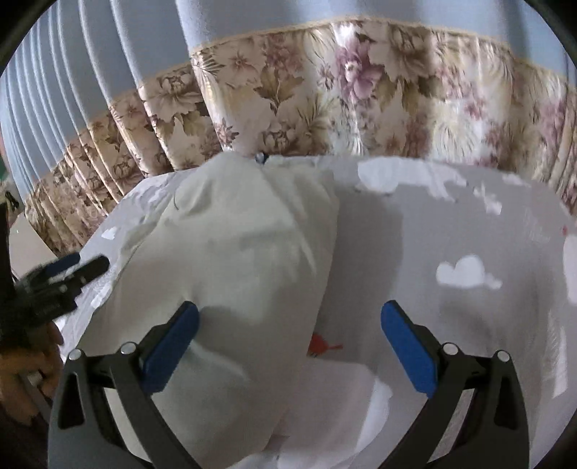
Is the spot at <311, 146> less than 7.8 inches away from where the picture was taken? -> No.
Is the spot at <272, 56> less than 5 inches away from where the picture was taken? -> No.
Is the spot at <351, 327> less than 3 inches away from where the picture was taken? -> No.
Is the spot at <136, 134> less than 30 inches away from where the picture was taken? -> Yes.
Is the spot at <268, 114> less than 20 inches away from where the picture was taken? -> Yes.
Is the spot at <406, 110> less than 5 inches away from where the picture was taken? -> No.
